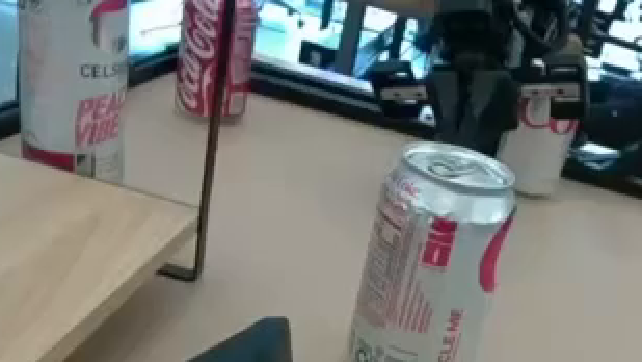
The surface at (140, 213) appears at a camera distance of 38.0 cm.
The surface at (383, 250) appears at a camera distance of 31.1 cm.
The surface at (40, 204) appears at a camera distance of 36.8 cm.
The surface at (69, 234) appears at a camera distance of 34.7 cm.
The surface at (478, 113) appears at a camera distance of 56.6 cm.
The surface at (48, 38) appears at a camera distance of 40.4 cm.
